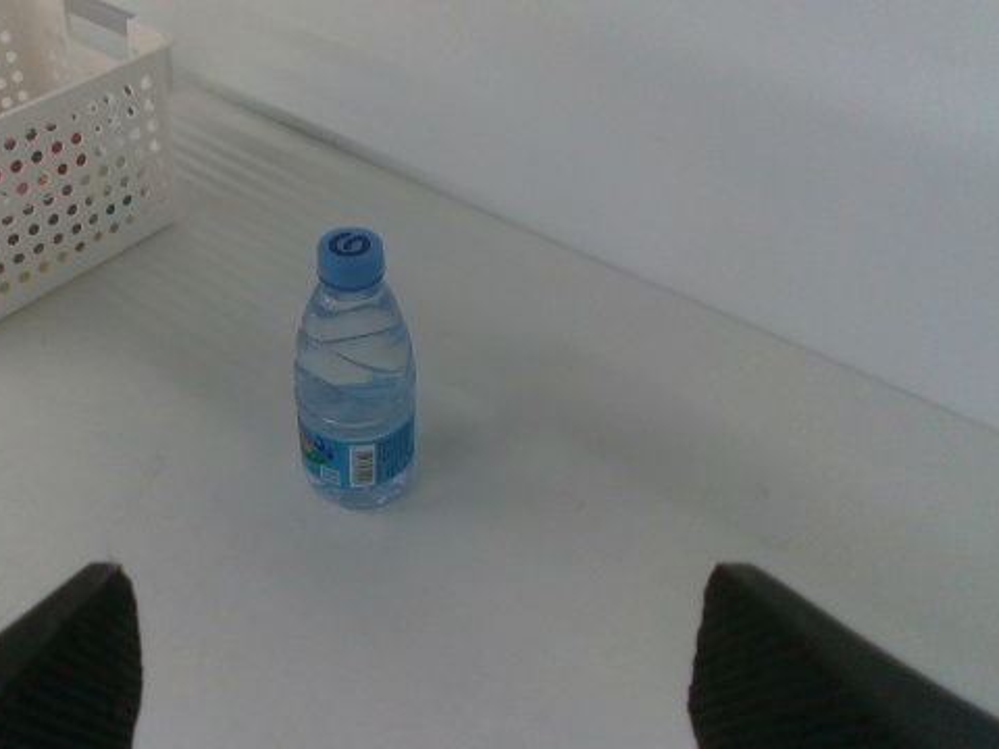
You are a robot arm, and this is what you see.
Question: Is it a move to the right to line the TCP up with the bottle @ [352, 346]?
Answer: No.

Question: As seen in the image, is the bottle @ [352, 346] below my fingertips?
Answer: No.

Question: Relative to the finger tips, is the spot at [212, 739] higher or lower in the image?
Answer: Lower.

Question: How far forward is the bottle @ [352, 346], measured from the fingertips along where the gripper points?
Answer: 13in.

